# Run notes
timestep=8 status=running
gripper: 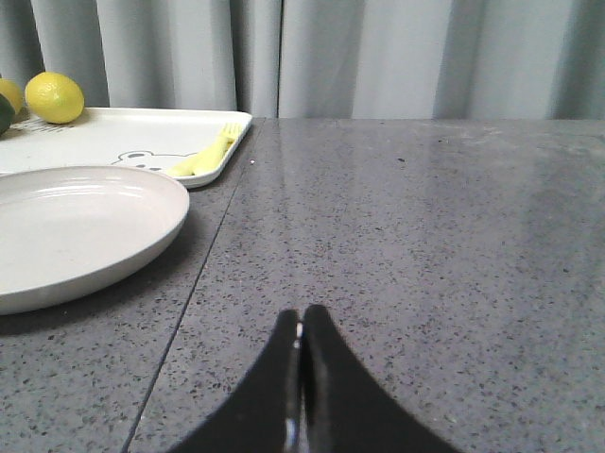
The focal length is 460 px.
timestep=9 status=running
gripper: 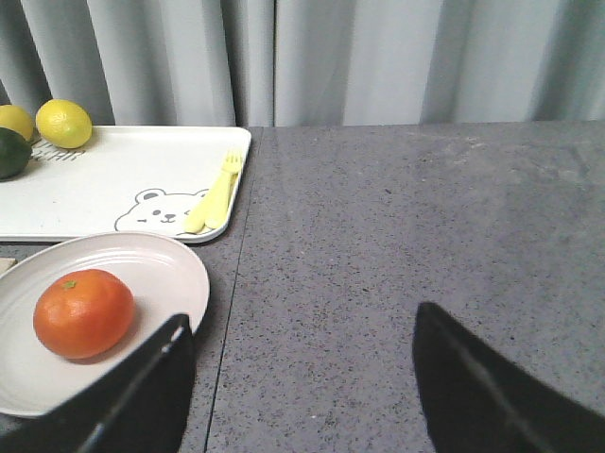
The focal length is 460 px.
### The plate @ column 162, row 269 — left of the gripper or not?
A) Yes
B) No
A

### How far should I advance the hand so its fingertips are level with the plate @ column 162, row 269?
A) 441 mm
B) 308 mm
B

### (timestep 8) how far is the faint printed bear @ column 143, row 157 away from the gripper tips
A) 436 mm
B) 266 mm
A

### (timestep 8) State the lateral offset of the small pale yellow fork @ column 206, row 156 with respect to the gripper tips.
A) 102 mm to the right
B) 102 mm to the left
B

